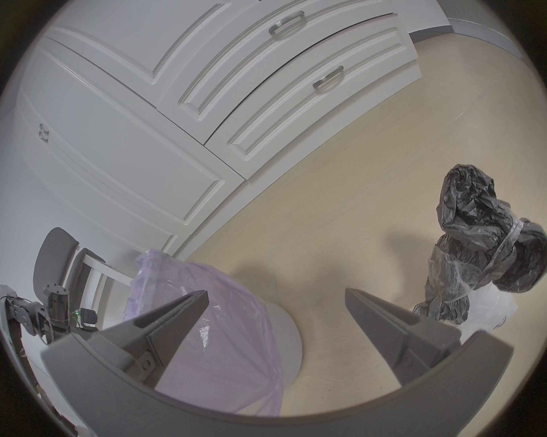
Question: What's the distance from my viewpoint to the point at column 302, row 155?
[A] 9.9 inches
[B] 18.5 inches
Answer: B

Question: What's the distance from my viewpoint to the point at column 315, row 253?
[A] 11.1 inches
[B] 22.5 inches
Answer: A

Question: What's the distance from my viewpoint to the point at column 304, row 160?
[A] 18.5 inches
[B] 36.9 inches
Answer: A

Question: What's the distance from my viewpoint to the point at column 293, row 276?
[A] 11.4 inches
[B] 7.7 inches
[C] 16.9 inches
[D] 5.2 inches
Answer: A

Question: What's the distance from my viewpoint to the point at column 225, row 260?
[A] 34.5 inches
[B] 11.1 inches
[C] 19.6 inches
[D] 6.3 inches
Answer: C

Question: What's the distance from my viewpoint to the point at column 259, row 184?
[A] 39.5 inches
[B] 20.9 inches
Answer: B

